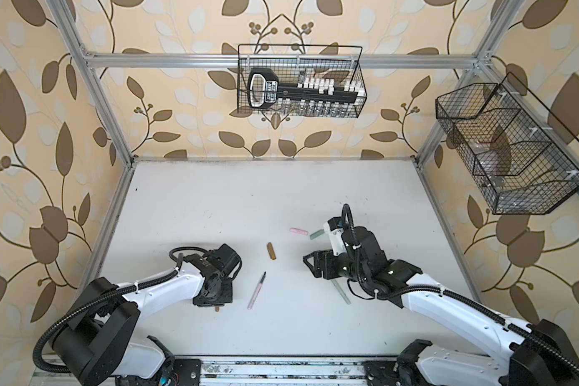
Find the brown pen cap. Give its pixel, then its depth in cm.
(272, 253), 96.1 cm
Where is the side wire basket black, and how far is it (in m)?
(487, 124), 0.870 m
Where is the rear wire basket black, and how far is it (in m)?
(275, 79), 0.828 m
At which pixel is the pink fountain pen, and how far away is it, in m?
(256, 293), 0.883 m
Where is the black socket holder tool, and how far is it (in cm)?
(306, 96), 85.5 cm
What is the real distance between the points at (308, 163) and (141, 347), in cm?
86.3
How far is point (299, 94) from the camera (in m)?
0.852
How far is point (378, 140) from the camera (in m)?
1.188
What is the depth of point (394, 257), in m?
0.956
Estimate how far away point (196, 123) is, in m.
1.126
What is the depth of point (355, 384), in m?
0.740
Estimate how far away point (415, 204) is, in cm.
108.3
